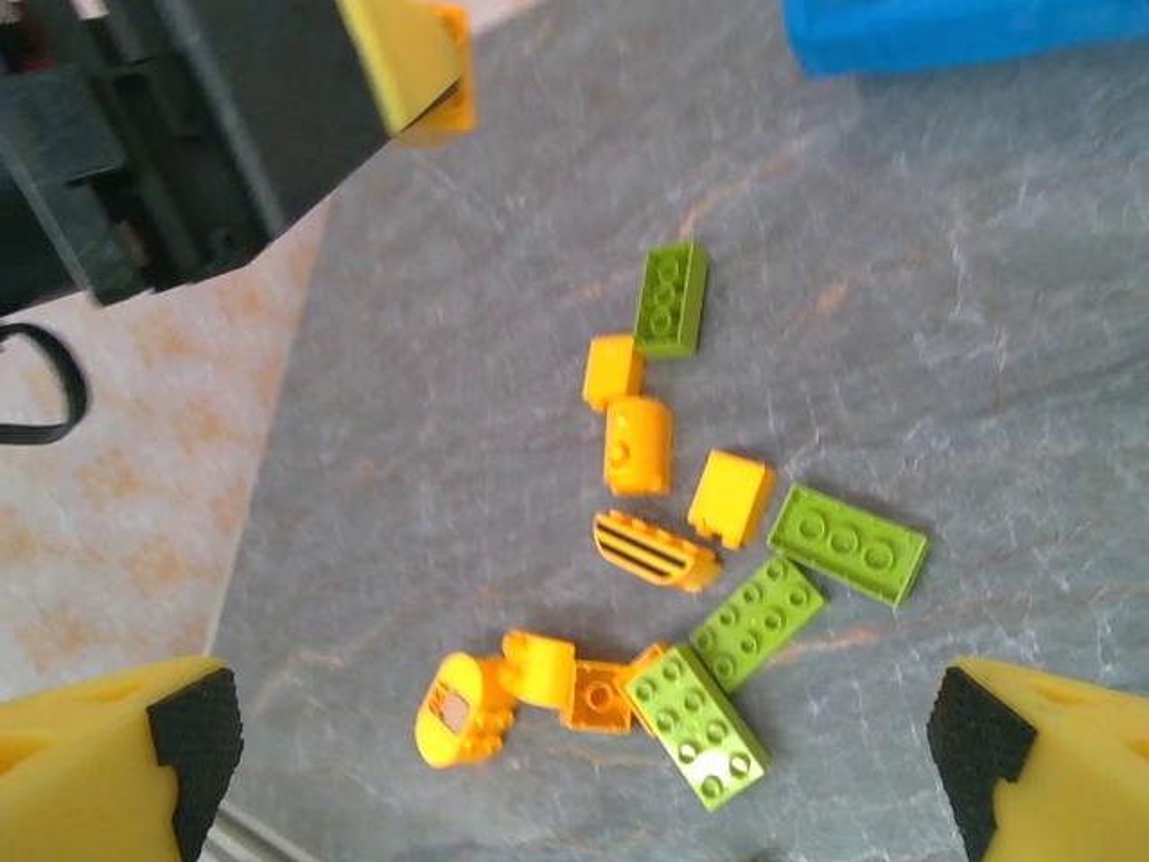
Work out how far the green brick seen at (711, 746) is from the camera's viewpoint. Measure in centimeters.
roughly 30.4 centimeters
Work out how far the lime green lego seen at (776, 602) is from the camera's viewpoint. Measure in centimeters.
roughly 32.4 centimeters
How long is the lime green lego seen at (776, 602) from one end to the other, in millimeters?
roughly 64 millimeters
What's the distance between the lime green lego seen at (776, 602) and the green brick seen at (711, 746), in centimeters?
roughly 7.0 centimeters
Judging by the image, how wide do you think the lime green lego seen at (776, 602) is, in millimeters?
roughly 31 millimeters
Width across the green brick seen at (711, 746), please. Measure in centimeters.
roughly 3.6 centimeters
